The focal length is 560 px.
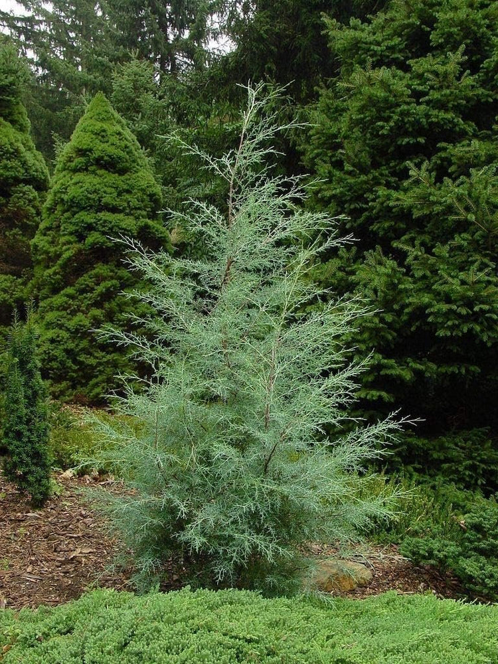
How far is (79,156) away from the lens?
7.21m

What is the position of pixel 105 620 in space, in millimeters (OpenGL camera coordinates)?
(-535, -1080, -2096)

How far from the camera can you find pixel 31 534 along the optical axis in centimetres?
386

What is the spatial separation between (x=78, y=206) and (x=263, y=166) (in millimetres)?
2847

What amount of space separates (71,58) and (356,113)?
20135 millimetres

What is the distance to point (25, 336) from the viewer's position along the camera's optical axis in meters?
4.26

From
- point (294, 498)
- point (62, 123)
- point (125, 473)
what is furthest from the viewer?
point (62, 123)

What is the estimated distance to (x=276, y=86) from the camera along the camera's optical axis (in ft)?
25.1

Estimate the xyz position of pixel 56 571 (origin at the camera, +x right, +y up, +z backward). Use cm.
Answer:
(-117, -145, -339)

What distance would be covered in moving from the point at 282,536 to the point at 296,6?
26.5ft

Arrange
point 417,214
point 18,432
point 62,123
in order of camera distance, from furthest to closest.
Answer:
1. point 62,123
2. point 417,214
3. point 18,432

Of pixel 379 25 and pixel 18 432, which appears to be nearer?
pixel 18 432

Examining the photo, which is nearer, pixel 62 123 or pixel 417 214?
pixel 417 214

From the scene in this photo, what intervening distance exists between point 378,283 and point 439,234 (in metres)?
0.80

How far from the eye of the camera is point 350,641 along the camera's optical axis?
202 centimetres

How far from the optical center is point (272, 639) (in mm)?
1938

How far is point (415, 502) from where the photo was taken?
4484 millimetres

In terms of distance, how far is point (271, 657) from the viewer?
1851mm

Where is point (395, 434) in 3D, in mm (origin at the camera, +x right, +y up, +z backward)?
(1311, -919, -5016)

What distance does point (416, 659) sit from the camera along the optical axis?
1879 millimetres

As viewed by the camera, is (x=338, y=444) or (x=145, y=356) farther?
(x=338, y=444)

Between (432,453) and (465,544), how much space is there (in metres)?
1.56

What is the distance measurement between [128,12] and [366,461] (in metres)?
19.2
